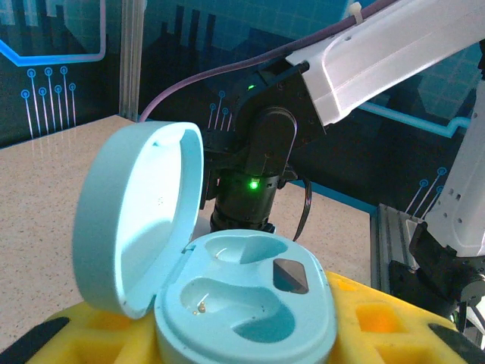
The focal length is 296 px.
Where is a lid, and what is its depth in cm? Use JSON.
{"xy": [132, 228], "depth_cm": 7.1}
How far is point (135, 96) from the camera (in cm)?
83.0
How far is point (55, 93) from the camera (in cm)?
64.5
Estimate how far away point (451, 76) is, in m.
0.564
